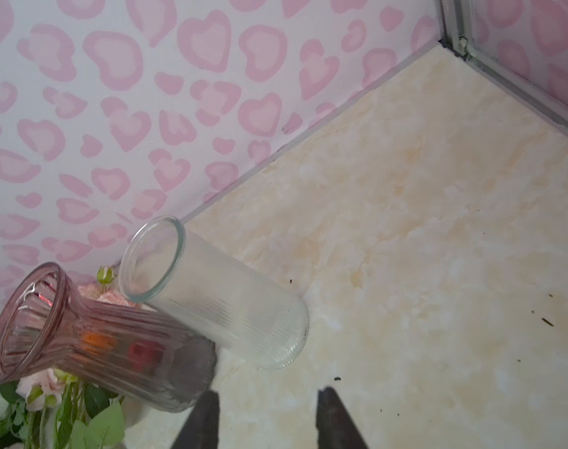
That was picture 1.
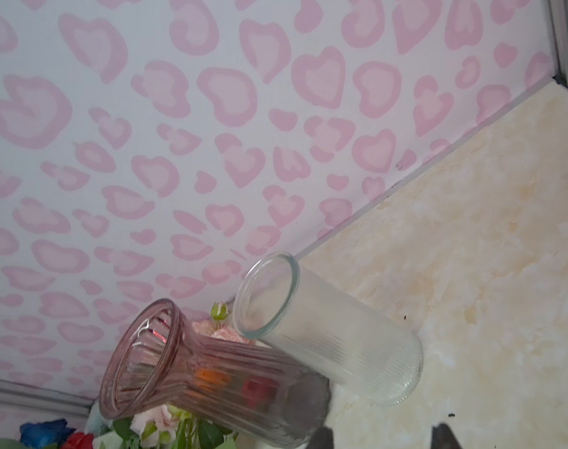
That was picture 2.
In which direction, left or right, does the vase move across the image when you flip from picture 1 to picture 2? right
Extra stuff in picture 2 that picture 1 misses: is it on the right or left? left
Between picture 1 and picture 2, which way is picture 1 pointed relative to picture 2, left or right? right
